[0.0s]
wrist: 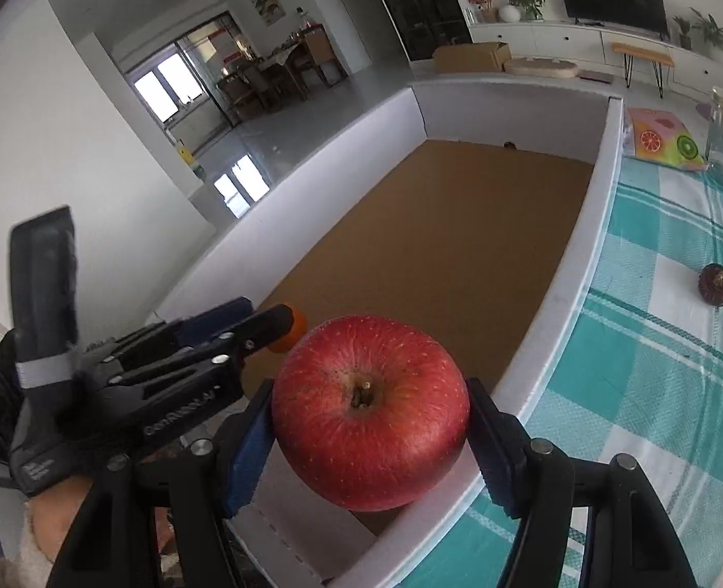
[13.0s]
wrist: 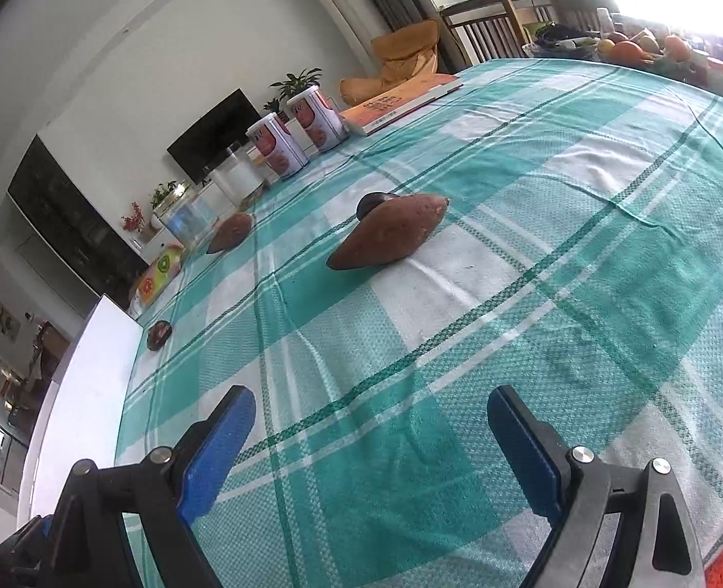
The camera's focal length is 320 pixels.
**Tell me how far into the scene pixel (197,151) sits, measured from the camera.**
Approximately 94.0 inches

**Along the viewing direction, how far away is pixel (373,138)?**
Approximately 17.7 inches

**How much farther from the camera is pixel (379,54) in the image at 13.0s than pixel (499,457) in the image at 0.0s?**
72.3 inches

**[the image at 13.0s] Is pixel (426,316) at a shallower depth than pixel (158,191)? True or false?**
True

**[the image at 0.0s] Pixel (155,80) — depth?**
Approximately 119.3 inches

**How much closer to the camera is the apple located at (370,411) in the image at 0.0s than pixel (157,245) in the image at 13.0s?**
99.2 inches

